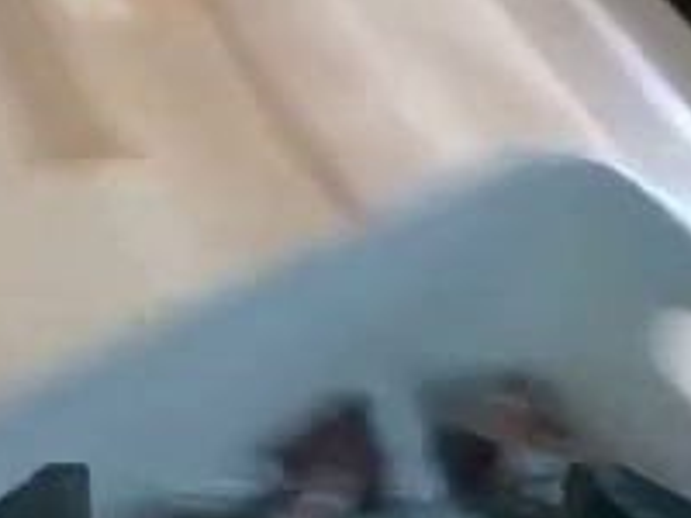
Q1. Looking at this photo, what's the depth of the point at x=267, y=195? Reply in plain English.
A1. The point at x=267, y=195 sits 30.5 cm from the camera.

Q2. Compute the norm of the vector from the point at x=29, y=277 to the point at x=98, y=499. Reply in plain English.
A2. The direct distance between the point at x=29, y=277 and the point at x=98, y=499 works out to 8.4 cm.

Q3. What distance separates the point at x=437, y=215 from the camera? Reply in plain English.
A3. From where the picture was taken, the point at x=437, y=215 is about 21.9 cm away.

Q4. which one is more distant the point at x=29, y=277 or the point at x=671, y=336
Reply in plain English.
A4. Between the point at x=29, y=277 and the point at x=671, y=336, the object deeper in the scene is the point at x=29, y=277.

Q5. depth of the point at x=98, y=499
Reply in plain English.
A5. Measured from the camera, the point at x=98, y=499 is 21.5 cm away.

Q6. Tell me how far into the scene the point at x=658, y=246 sits, measured from the camera. Reply in plain English.
A6. In camera coordinates, the point at x=658, y=246 has a depth of 21.7 cm.

Q7. Using depth, how far is the point at x=267, y=195 from the point at x=575, y=426? Reply in plain English.
A7. The straight-line distance between the point at x=267, y=195 and the point at x=575, y=426 is 10.6 cm.

Q8. The point at x=437, y=215 from the point at x=671, y=336, distance? Reply in plain English.
A8. The vector from the point at x=437, y=215 to the point at x=671, y=336 has a length of 5.1 cm.

